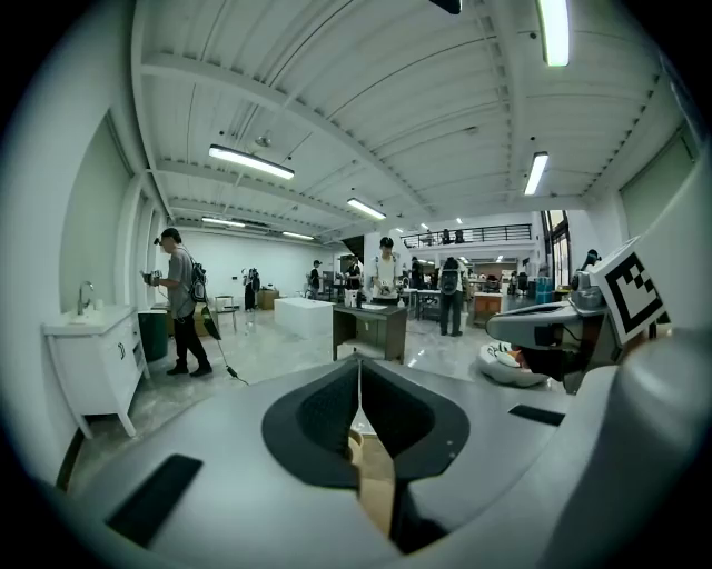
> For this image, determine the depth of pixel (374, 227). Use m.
5.461 m
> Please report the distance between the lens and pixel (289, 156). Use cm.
211.7 cm
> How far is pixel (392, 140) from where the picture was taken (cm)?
185.8 cm
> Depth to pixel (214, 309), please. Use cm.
269.1 cm
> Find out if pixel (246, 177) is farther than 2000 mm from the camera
yes
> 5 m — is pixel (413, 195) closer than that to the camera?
yes
